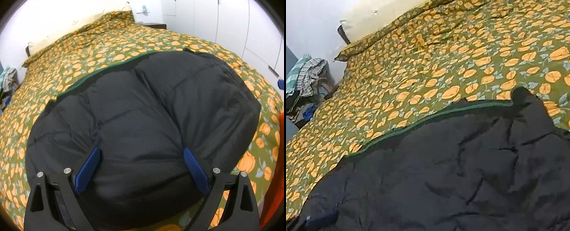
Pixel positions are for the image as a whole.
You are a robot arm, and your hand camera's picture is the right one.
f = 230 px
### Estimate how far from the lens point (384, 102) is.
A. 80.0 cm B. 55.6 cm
A

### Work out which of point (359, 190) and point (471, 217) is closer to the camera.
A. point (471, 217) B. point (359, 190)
A

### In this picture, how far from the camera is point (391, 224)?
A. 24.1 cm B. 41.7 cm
A

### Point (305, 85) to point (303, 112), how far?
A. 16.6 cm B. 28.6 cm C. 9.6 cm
B

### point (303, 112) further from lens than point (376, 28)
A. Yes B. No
A

